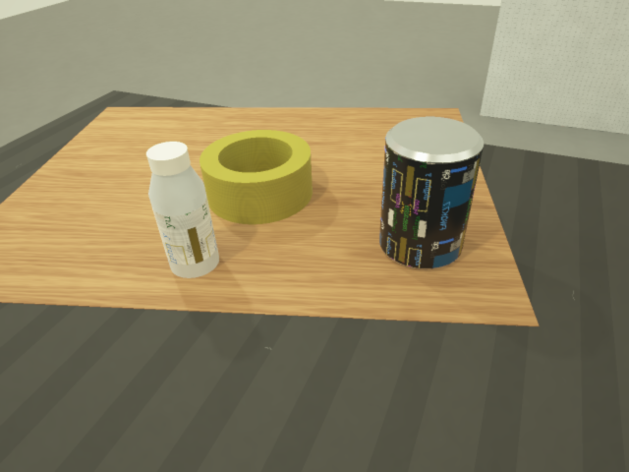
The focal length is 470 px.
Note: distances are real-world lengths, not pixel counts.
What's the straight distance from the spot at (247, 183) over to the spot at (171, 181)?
93 mm
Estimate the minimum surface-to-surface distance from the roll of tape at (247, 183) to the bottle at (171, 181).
42 mm
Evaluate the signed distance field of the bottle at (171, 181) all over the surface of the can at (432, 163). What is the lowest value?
145 mm
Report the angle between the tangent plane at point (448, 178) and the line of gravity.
0°
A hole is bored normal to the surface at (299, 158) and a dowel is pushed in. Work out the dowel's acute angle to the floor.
90°
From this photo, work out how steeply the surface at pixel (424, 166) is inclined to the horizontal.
89°
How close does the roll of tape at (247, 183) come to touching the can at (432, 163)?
89 mm
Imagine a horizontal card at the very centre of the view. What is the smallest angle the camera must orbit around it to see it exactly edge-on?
38°
